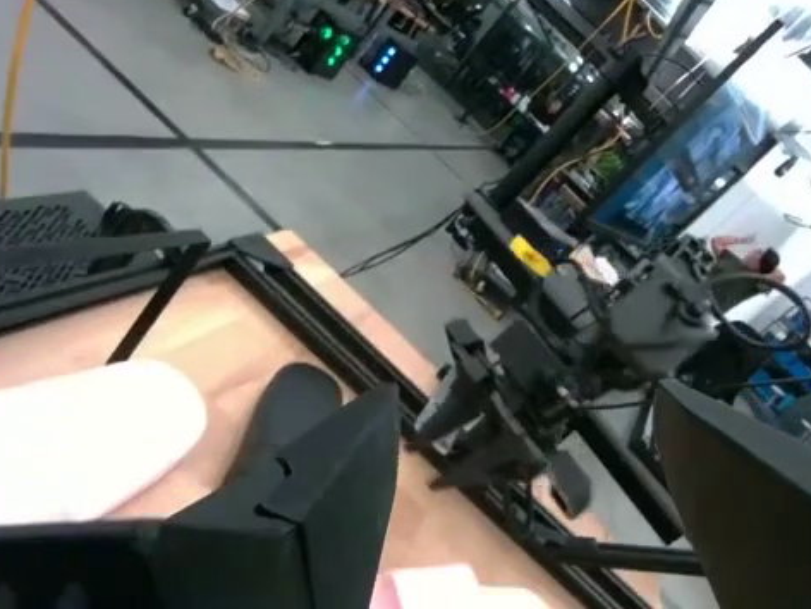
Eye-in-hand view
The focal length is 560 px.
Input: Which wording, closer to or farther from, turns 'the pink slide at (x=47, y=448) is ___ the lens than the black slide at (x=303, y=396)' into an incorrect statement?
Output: Farther from
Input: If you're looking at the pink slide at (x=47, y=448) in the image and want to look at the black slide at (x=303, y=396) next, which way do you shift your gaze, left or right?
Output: Right
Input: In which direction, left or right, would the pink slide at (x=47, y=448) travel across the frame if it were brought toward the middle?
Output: Right
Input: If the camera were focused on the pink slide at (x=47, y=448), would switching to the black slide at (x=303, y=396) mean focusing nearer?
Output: No
